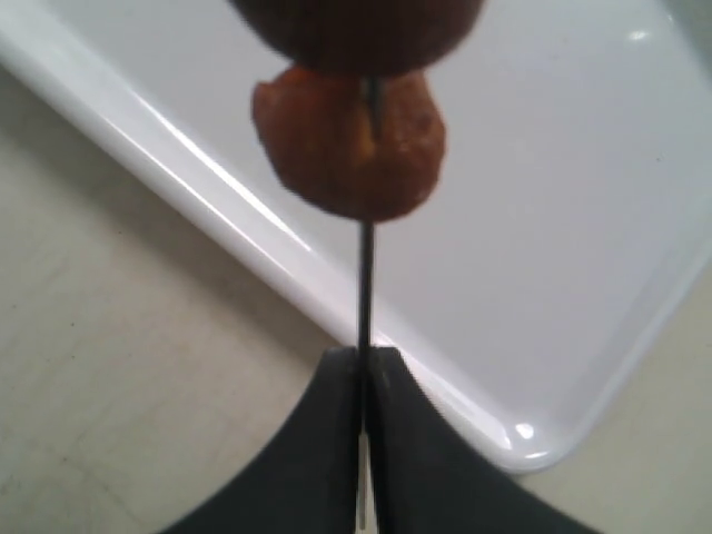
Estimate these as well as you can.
### How far back from the lens is the spot at pixel (x=98, y=358)? Tell me briefly.
It's about 0.155 m away.

### Tell me by how much the spot at pixel (x=280, y=402) is farther from the camera than the spot at pixel (x=453, y=465). Tell me briefly.
Close to 0.102 m.

### distance from camera to the spot at pixel (x=378, y=350)? Tell me briefly.
It's 0.112 m away.

### Which is farther away in this picture, the spot at pixel (x=92, y=304) or the spot at pixel (x=434, y=367)? Tell me briefly.
Looks like the spot at pixel (x=434, y=367).

### What's the spatial distance between the spot at pixel (x=280, y=402) and the spot at pixel (x=434, y=367)? Tell me briefly.
I'd say 0.053 m.

